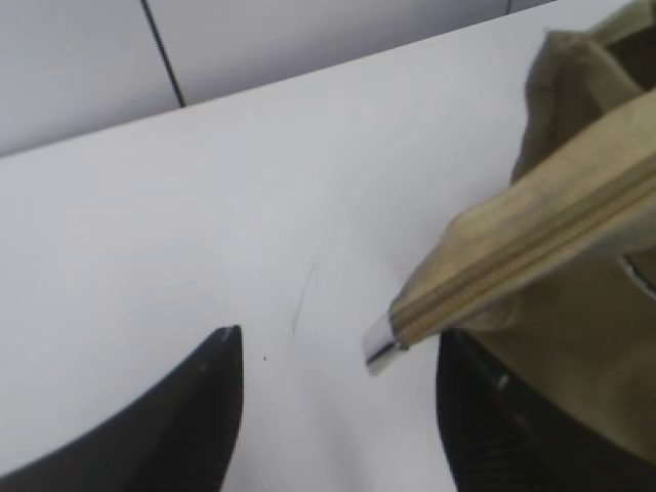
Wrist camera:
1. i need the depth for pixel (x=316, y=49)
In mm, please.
Its depth is about 508 mm.
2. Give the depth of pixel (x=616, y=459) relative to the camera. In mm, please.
Estimated at 69 mm.
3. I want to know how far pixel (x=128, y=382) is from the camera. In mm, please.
It's roughly 281 mm from the lens.
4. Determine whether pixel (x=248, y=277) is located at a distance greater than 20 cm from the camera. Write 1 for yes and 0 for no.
1
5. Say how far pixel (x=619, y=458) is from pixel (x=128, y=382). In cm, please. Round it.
That's roughly 27 cm.
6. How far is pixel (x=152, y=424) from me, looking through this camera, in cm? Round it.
Somewhere near 8 cm.
